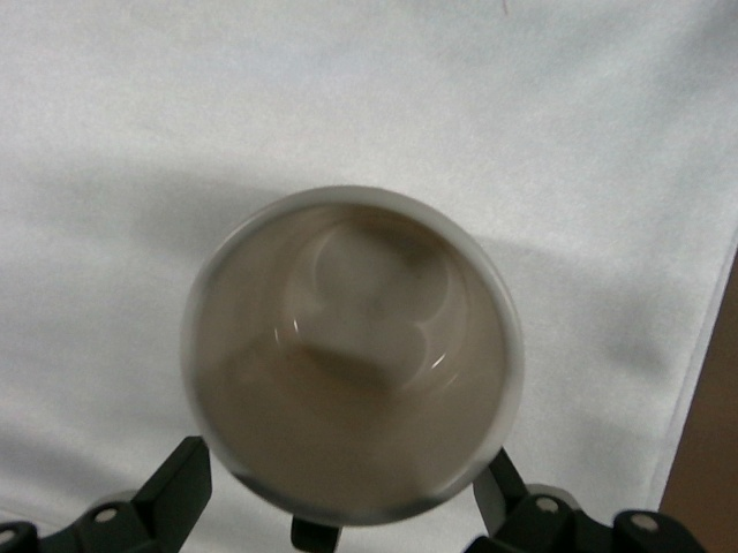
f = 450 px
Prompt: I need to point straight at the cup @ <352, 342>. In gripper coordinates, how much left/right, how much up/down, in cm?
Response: right by 0.3 cm, up by 2.9 cm

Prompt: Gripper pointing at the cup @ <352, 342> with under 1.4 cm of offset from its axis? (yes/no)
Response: no

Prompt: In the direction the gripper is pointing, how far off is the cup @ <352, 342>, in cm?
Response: 3.2 cm

